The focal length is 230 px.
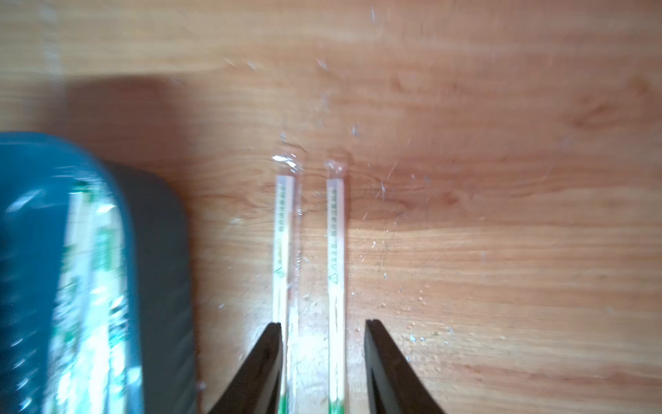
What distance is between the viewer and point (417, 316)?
0.168m

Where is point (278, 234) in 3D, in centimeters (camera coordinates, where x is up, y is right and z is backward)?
(-2.2, -3.4, -17.0)

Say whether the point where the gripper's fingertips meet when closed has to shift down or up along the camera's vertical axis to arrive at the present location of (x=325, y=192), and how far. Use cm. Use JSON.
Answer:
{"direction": "up", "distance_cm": 5.8}

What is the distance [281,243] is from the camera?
0.170m

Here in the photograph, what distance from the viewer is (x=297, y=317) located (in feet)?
0.566

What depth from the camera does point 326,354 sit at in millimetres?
172

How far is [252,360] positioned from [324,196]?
0.112 metres

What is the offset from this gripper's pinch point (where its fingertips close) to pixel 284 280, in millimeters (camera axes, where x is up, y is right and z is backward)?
(-3, -30, -76)

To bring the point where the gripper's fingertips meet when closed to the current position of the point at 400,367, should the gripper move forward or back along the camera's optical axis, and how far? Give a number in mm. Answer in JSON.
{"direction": "back", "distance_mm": 27}

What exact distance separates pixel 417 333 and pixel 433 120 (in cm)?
14.3

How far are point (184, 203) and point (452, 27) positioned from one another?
0.228 m

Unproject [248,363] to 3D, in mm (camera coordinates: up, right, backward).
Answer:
(-47, -24, -72)

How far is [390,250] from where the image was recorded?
0.168 meters

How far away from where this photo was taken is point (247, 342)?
0.175 meters

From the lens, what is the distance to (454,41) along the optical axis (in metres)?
0.163

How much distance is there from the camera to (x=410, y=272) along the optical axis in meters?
0.168

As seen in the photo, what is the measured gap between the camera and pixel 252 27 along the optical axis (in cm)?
17.1

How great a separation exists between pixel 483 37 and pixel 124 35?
265 mm

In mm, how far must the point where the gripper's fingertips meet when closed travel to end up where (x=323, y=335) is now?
87

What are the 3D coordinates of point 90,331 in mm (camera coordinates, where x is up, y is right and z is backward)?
(-89, -173, -171)

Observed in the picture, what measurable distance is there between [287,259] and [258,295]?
1.35 inches

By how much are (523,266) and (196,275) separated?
0.239 metres
